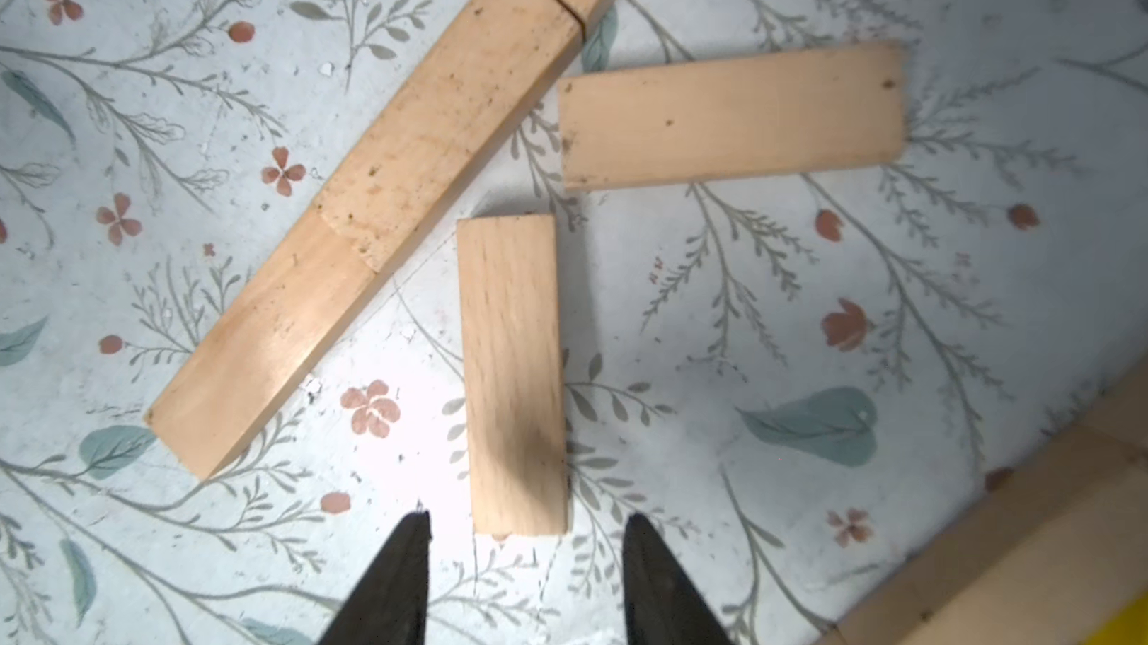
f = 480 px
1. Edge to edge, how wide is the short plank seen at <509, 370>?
approximately 25 mm
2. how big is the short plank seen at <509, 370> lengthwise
approximately 75 mm
